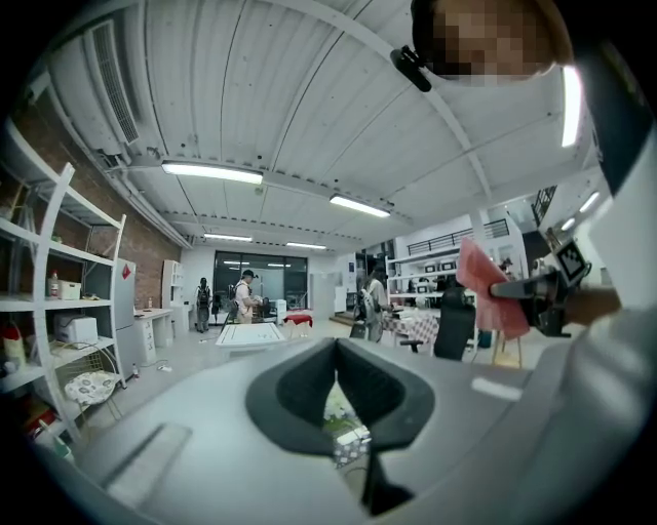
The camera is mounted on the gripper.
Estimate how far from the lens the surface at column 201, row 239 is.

The depth is 13.1 feet.

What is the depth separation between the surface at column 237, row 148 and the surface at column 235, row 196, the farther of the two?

About 3.2 feet further away.

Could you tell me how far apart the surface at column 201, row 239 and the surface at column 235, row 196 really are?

The distance is about 9.4 feet.

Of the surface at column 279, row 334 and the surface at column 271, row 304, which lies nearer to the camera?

Going with the surface at column 279, row 334.

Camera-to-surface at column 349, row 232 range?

Approximately 14.9 feet.

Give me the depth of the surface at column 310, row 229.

13.9 feet from the camera.

